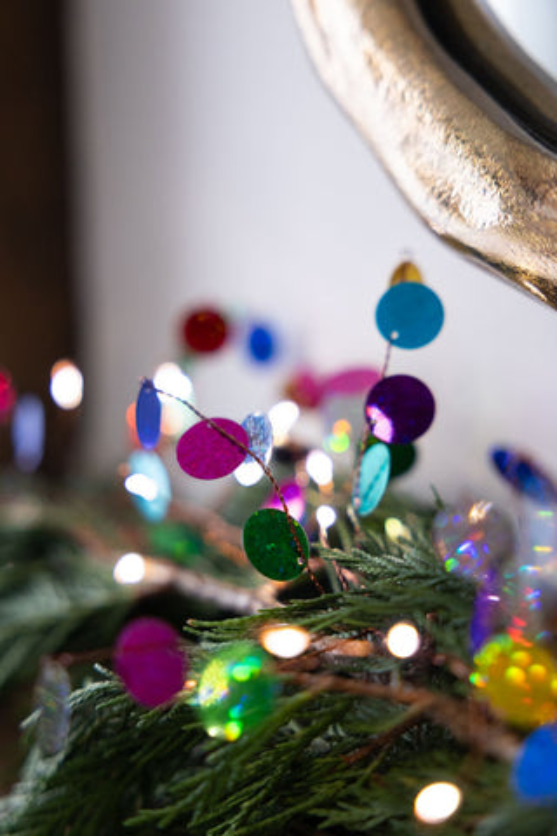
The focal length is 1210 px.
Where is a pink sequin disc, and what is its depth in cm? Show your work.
Position in the image: (211, 448)
Edge pixels: (178, 462), (246, 434)
Span in the image = √((246 - 178)² + (462 - 434)²) = 74 px
True span ≈ 1.7 cm
Distance from the camera = focal length × true span / span in the image = 1210 × 1.7 / 74 = 27.8 cm
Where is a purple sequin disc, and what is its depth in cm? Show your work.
Position in the image: (150, 660)
Edge pixels: (141, 619), (159, 704)
Span in the image = √((159 - 141)² + (704 - 619)²) = 87 px
True span ≈ 1.9 cm
Distance from the camera = focal length × true span / span in the image = 1210 × 1.9 / 87 = 26.4 cm
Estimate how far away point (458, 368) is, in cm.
41.9
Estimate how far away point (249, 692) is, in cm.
24.6
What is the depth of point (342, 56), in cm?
33.4
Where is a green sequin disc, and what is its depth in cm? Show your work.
Position in the image: (235, 690)
Edge pixels: (216, 735), (255, 645)
Span in the image = √((255 - 216)² + (735 - 645)²) = 98 px
True span ≈ 2.0 cm
Distance from the camera = focal length × true span / span in the image = 1210 × 2.0 / 98 = 24.7 cm
